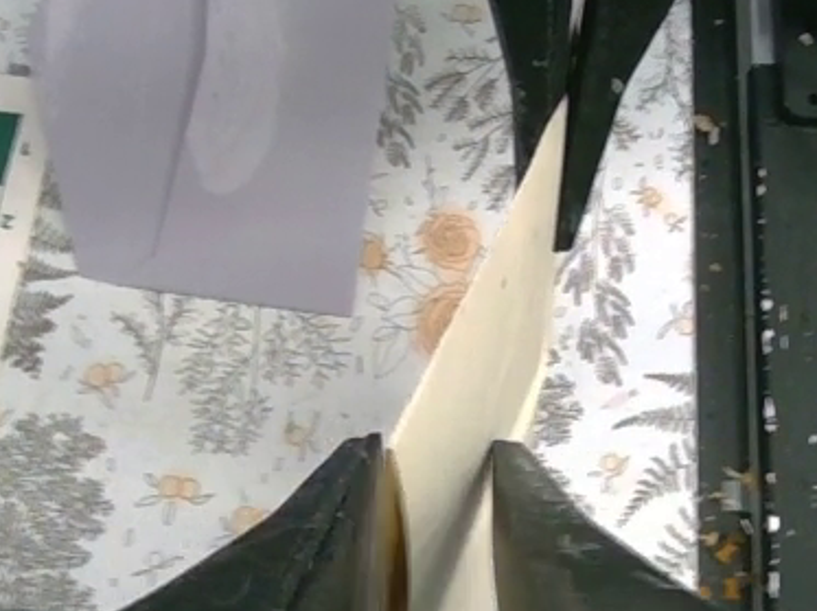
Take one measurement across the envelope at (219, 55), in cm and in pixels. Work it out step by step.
True size ≈ 16.3 cm
Edge pixels: (36, 29), (385, 79)
Size in pixels = √((385 − 36)² + (79 − 29)²) = 353 px
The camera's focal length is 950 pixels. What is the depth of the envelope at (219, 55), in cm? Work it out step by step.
Distance = focal length × true size / size in pixels = 950 × 16.3 / 353 = 43.9 cm
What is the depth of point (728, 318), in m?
0.445
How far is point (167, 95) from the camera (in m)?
0.431
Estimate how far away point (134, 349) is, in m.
0.426
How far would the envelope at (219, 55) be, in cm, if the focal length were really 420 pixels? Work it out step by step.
Distance = focal length × true size / size in pixels = 420 × 16.3 / 353 = 19.4 cm
